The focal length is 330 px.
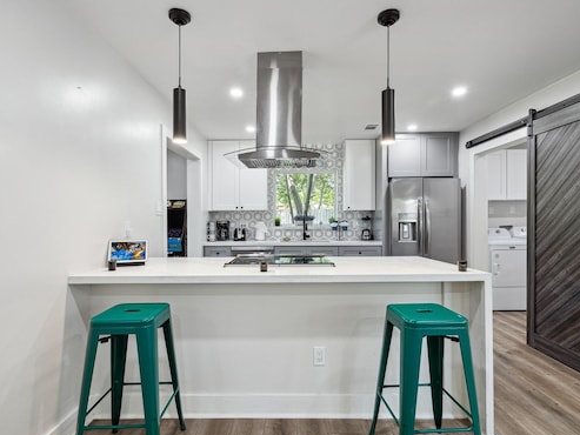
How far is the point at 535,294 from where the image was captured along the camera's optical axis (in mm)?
3077

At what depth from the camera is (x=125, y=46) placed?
2.24 m

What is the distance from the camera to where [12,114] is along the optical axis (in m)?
1.41

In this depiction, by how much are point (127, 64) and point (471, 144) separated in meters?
3.91

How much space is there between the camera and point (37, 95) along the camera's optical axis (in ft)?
5.11

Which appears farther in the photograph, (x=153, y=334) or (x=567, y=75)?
(x=567, y=75)

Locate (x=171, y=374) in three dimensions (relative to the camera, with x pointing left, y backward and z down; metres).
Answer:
(0.68, -1.84, 0.91)

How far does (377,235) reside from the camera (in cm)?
477

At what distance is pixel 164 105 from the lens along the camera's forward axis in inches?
122

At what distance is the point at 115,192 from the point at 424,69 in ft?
8.33

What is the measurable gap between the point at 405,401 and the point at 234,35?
2.28 meters

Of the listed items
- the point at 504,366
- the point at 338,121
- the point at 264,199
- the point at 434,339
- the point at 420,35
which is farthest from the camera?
the point at 264,199

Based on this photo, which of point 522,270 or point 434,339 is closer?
point 434,339

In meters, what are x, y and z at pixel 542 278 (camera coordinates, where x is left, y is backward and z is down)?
(-2.30, -3.01, 0.55)

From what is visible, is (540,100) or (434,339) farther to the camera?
(540,100)

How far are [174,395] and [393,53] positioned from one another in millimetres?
2651

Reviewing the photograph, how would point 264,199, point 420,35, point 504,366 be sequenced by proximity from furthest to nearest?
point 264,199 > point 504,366 > point 420,35

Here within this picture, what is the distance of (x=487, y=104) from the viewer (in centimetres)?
348

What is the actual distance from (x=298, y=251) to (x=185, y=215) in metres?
1.67

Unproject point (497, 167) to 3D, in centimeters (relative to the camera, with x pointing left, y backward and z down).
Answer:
(-295, -473, -71)

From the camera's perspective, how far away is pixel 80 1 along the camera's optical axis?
1.79 m

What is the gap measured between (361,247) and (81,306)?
345 centimetres

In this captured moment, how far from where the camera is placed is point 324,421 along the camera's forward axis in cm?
194
